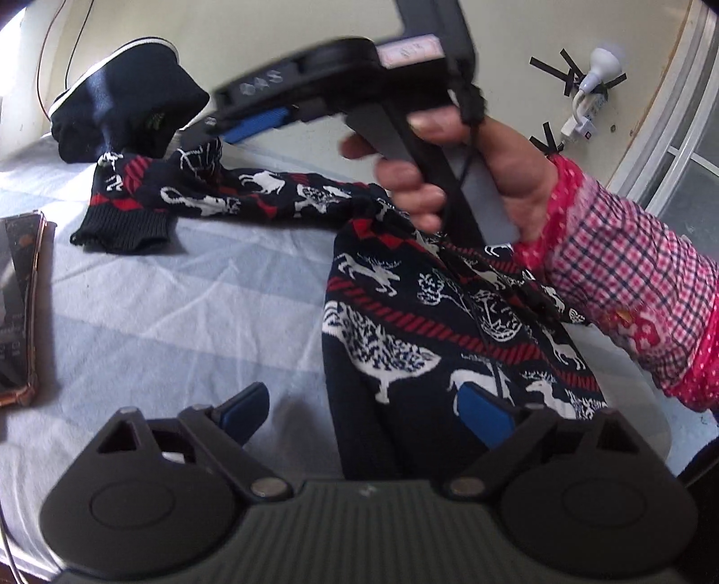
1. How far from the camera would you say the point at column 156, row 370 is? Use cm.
about 14.0 centimetres
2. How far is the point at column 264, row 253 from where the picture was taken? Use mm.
about 257 millimetres
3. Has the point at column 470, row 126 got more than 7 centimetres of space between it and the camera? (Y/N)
Y
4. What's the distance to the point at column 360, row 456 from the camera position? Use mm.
about 153 millimetres
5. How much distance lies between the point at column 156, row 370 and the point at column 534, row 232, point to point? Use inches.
about 9.5 inches
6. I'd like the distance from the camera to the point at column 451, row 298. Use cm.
about 30.4 centimetres
